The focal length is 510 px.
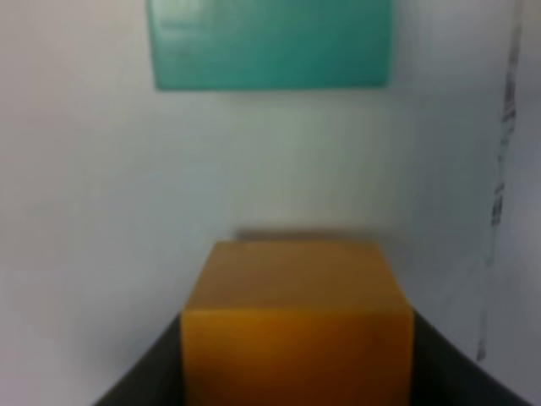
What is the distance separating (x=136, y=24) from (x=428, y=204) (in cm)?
8.5

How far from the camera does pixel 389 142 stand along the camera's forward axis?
0.130 m

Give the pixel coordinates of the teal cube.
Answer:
(270, 43)

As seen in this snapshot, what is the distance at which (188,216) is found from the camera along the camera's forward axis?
0.137 metres

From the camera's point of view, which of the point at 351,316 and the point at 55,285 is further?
the point at 55,285

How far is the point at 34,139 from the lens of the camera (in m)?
0.127

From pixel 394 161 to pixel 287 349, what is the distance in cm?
5.6

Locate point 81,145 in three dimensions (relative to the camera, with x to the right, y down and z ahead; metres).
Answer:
(-0.047, -0.014, 0.129)

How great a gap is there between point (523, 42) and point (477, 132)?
0.023m

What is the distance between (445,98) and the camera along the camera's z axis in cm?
12.7

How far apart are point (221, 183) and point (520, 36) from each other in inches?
3.13

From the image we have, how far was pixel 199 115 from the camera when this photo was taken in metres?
0.128

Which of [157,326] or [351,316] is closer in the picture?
[351,316]

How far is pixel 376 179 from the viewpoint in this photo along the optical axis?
13.3 cm

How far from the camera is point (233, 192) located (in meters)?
0.135

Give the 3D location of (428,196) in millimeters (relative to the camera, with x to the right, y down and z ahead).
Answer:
(41, -2, 135)

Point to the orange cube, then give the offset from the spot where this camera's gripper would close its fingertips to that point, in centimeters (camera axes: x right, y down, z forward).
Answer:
(296, 321), offset (0.2, -0.7, -1.9)

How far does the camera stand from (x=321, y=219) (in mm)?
136
